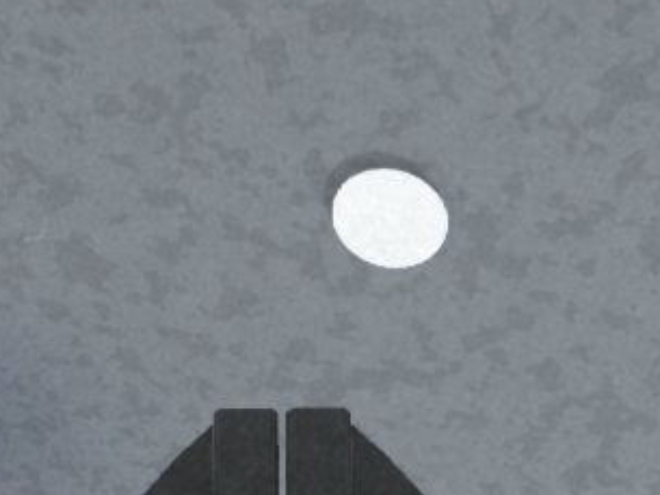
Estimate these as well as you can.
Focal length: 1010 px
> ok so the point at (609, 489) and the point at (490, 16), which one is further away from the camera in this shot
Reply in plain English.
Of the point at (609, 489) and the point at (490, 16), the one sitting further away is the point at (609, 489).
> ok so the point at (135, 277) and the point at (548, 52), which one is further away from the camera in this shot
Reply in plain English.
Of the point at (135, 277) and the point at (548, 52), the one sitting further away is the point at (135, 277).
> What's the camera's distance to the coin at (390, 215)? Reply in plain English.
The estimated depth of the coin at (390, 215) from the camera is 19.8 centimetres.
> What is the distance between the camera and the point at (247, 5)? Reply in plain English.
From the lens, the point at (247, 5) is about 18.2 centimetres away.
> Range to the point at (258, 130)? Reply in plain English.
The range from the camera to the point at (258, 130) is 19.6 centimetres.
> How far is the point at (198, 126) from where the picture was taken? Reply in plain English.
The range from the camera to the point at (198, 126) is 19.9 centimetres.
